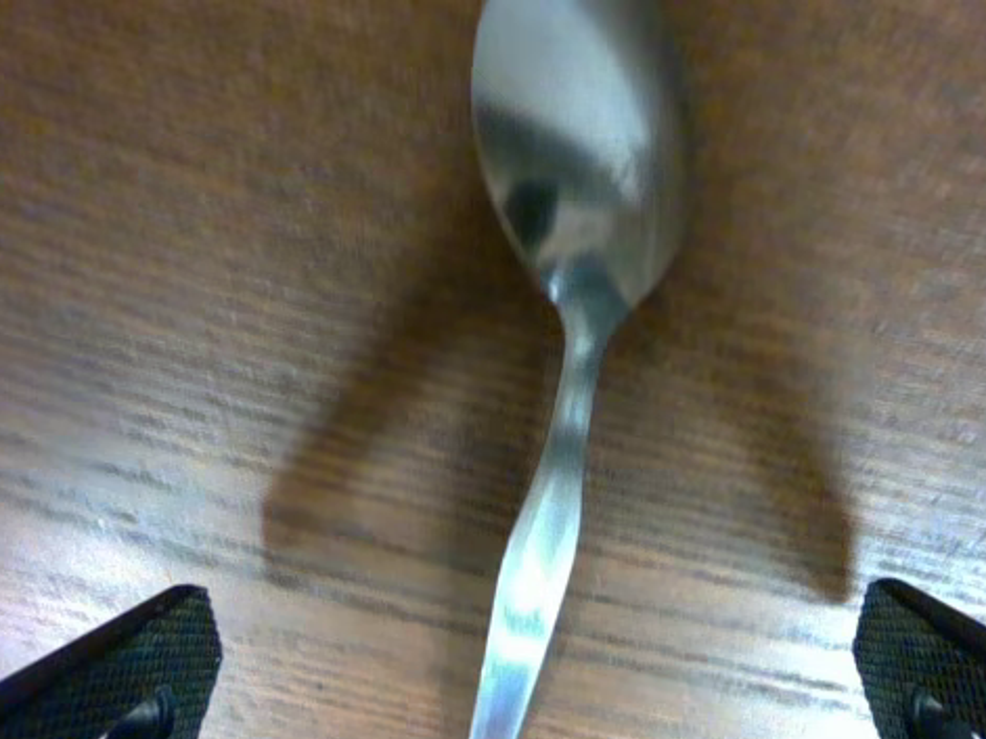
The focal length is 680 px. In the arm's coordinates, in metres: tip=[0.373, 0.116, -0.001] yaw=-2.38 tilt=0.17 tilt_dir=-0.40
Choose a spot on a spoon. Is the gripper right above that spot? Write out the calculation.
Spoon: at (574, 76)
Spot straight below the gripper: (537, 592)
Offset right in the picture ≈ 0.004 m
Offset up in the picture ≈ 0.071 m
Picture right, in the arm's axes = (cos(yaw), sin(yaw)) = (cos(-2.38), sin(-2.38)) = (-0.724, -0.690)
Picture up, in the arm's axes = (-sin(yaw), cos(yaw)) = (0.690, -0.724)
Move = offset right × picture right + offset up × picture up = 0.004 × (-0.724, -0.690) + 0.071 × (0.690, -0.724) = (0.046, -0.054) m
New position = tip + move = (0.373, 0.116) + (0.046, -0.054) = (0.419, 0.062) m
Distance to move = √(0.046² + (-0.054)²) = 0.071 m
Lined up (within 0.02 m)? 0.071 ≥ 0.02, so no
